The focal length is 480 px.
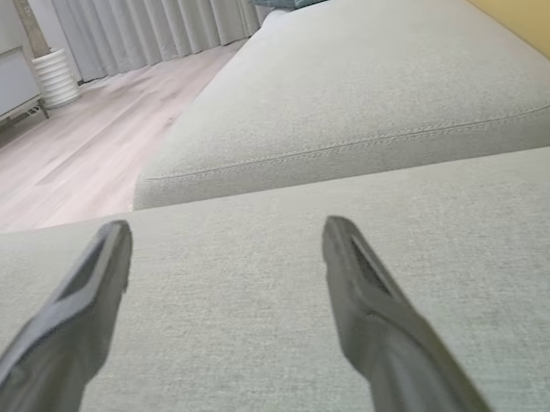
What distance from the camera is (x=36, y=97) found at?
2.918 m

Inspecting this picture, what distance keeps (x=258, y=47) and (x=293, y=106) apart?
47.6 cm

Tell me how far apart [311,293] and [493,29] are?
0.665 m

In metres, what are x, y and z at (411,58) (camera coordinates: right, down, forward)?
(0.178, -0.195, 0.643)

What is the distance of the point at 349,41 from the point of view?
2.620ft

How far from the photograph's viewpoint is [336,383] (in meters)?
0.197

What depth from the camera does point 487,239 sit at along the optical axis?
256mm

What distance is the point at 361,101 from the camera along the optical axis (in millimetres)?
578

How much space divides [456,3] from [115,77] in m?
3.379

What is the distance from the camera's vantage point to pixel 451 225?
0.905ft

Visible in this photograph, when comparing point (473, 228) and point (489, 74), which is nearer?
point (473, 228)

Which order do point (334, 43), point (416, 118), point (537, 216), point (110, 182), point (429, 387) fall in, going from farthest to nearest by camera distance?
1. point (110, 182)
2. point (334, 43)
3. point (416, 118)
4. point (537, 216)
5. point (429, 387)

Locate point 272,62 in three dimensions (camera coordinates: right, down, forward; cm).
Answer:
(-0.6, -25.3, 83.3)

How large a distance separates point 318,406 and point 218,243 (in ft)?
0.506

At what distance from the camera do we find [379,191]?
0.343 meters

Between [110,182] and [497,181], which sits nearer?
[497,181]

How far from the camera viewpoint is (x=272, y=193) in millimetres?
404

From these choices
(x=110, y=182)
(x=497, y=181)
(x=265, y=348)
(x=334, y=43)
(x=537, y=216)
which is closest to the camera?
(x=265, y=348)

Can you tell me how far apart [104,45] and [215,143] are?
12.173 ft

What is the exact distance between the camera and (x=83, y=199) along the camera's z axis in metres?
1.529

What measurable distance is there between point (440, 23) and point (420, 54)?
19.6 centimetres

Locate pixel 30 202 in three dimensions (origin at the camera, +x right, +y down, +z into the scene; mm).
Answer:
(-896, -11, 1648)

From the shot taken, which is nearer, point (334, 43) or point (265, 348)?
point (265, 348)
